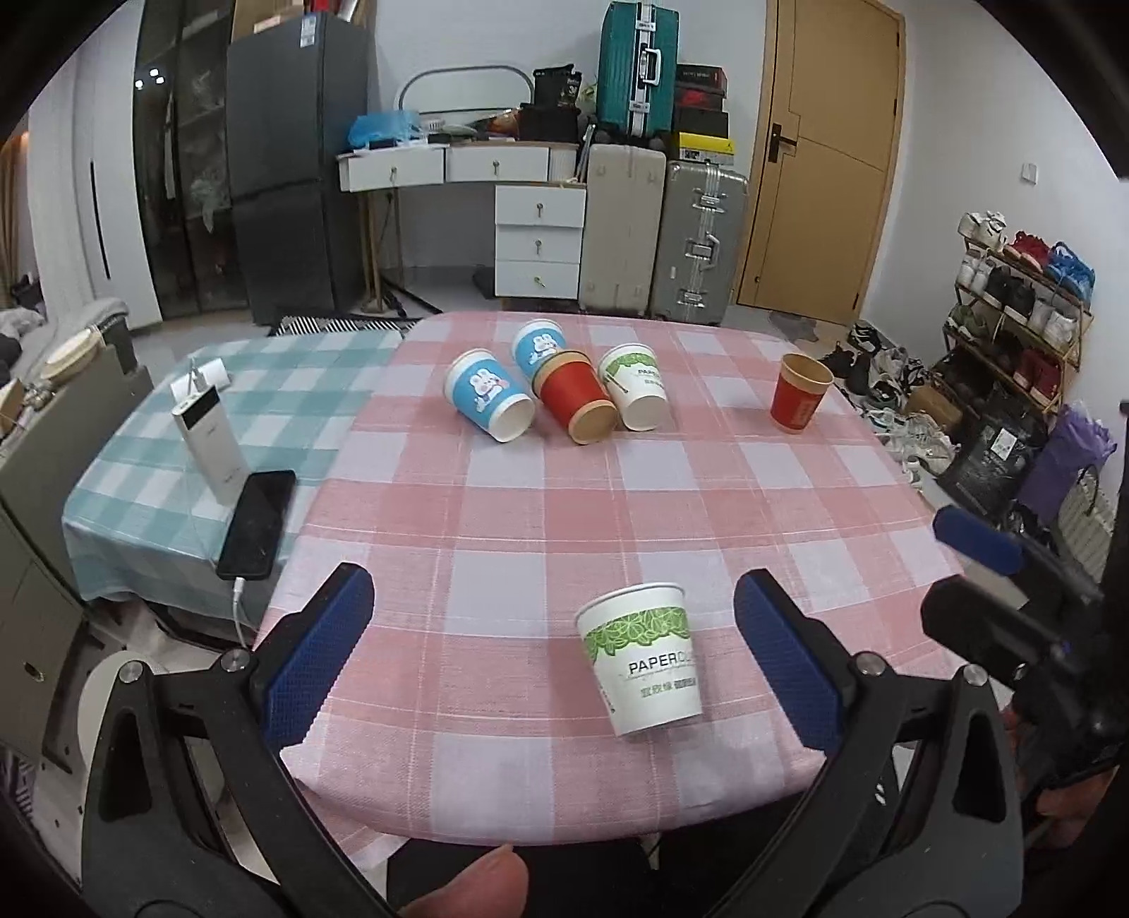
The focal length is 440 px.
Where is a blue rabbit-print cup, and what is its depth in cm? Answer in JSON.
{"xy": [487, 404], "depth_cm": 42.6}
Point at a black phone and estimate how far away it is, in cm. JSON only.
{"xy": [258, 522], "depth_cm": 42.9}
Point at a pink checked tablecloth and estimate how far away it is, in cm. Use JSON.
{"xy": [564, 509], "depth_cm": 38.7}
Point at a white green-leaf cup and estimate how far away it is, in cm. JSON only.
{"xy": [635, 387], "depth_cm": 45.9}
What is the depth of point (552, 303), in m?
1.853
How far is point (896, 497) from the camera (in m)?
0.415
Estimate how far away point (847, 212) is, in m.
1.853
